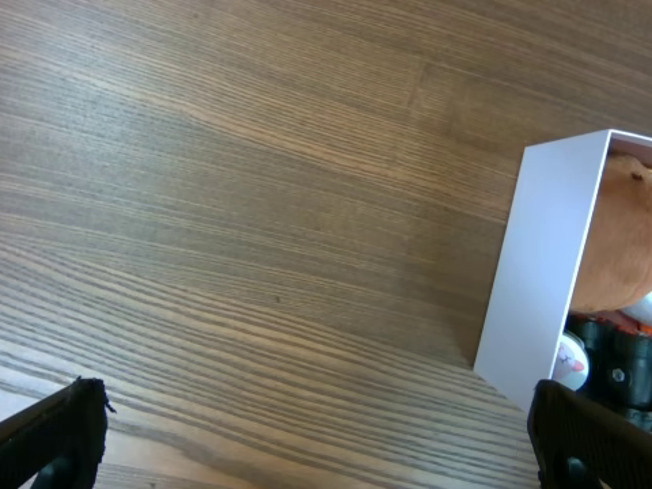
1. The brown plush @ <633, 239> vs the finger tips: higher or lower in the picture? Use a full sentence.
The brown plush @ <633, 239> is higher in the picture.
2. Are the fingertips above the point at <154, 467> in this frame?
Yes.
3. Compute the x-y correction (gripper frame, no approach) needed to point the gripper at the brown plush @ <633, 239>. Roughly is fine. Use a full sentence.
To line the gripper up with the brown plush @ <633, 239> in its own frame, it should move 0.20 meters to the right and 0.05 meters down.
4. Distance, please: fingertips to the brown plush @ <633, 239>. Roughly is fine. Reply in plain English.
Straight-line range from the fingertips to the brown plush @ <633, 239>: 0.28 meters.
